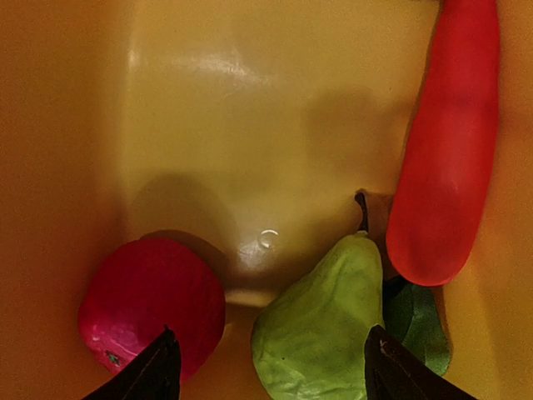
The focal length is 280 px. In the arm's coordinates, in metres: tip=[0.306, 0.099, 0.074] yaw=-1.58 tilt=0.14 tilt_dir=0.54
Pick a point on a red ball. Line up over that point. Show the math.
Red ball: at (151, 304)
Spot straight below the gripper: (278, 257)
Error right in the image ≈ -0.051 m
Error up in the image ≈ 0.005 m, after correcting for the viewing angle (in raw pixels, the point is below the landing spot)
Image right, in the arm's axes = (cos(yaw), sin(yaw)) = (cos(-1.58), sin(-1.58)) = (-0.009, -1.000)
Image up, in the arm's axes = (-sin(yaw), cos(yaw)) = (1.000, -0.009)
Move = error right · image right + error up · image up = -0.051 · (-0.009, -1.000) + 0.005 · (1.000, -0.009) = (0.005, 0.051) m
New position = tip + move = (0.306, 0.099) + (0.005, 0.051) = (0.311, 0.150) m
Length of the move = √(0.005² + 0.051²) = 0.051 m
Lined up to begin with (within 0.02 m)? 0.051 ≥ 0.02, so no
